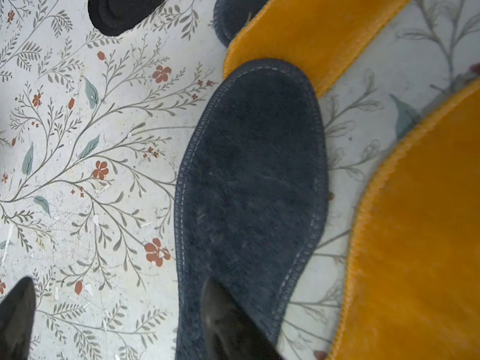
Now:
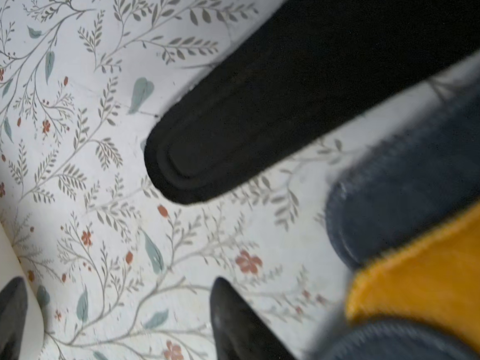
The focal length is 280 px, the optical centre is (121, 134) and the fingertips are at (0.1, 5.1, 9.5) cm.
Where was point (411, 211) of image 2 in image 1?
out of view
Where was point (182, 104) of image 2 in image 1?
out of view
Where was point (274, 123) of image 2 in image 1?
out of view
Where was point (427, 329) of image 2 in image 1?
[268, 60]
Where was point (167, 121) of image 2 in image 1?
out of view
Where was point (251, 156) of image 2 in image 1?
out of view
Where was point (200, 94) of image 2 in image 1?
out of view
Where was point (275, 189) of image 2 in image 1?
[183, 12]
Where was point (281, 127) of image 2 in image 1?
out of view
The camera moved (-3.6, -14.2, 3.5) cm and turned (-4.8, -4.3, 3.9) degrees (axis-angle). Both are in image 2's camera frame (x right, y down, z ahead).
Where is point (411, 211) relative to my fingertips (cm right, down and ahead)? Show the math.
In image 1: out of view, so can't triangulate
Depth by eye ≈ 13.2 cm
Right of the camera ≈ 13.7 cm
Down from the camera ≈ 3.4 cm
From the fingertips = (right, down, depth) − fingertips = (13.7, 3.4, 13.2) − (0.1, 5.1, 9.5) = (13.6, -1.7, 3.7) cm
Would the fingertips close on that exact spot? no
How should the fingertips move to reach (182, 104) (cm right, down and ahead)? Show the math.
In image 1: out of view, so can't triangulate
Depth by eye ≈ 19.4 cm
Right of the camera = (x − centre x) × depth / focal length = (182 − 121) × 19.4 / 280 = 4.2 cm
Down from the camera = (y − centre y) × depth / focal length = (104 − 134) × 19.4 / 280 = -2.1 cm
From the fingertips = (right, down, depth) − fingertips = (4.2, -2.1, 19.4) − (0.1, 5.1, 9.5) = (4.1, -7.2, 9.9) cm
Would the fingertips close on that exact spot? no
